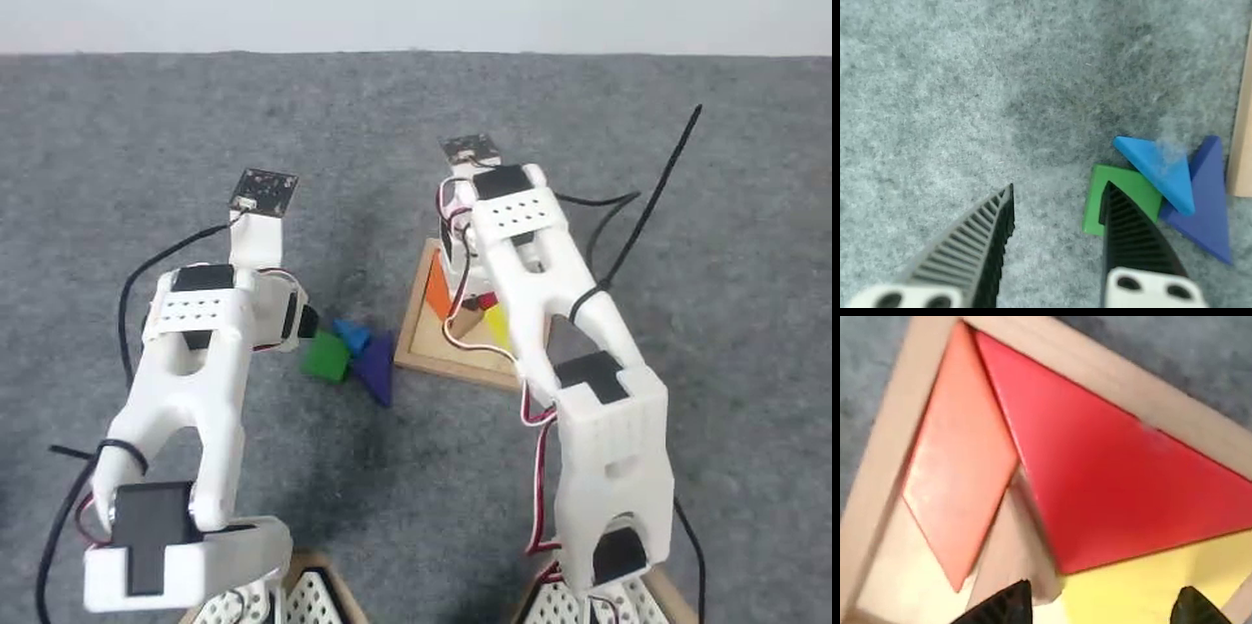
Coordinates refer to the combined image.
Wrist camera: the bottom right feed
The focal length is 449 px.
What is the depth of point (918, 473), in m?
0.128
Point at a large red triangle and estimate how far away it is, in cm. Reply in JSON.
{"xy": [1120, 484], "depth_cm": 12.6}
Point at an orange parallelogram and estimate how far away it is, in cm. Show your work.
Location: (959, 456)
Opposite edges: (916, 443), (1012, 475)
Span in pixels = √((1012 - 916)² + (475 - 443)²) = 101 px
True span ≈ 2.8 cm
Depth = focal length · true span / span in pixels = 449 · 2.8 / 101 = 12.4 cm
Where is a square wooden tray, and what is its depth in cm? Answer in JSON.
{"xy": [891, 466], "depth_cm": 12.7}
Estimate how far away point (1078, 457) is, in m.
0.123
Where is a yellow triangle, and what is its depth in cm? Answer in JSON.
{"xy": [1159, 604], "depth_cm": 14.4}
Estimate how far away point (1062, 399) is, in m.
0.116
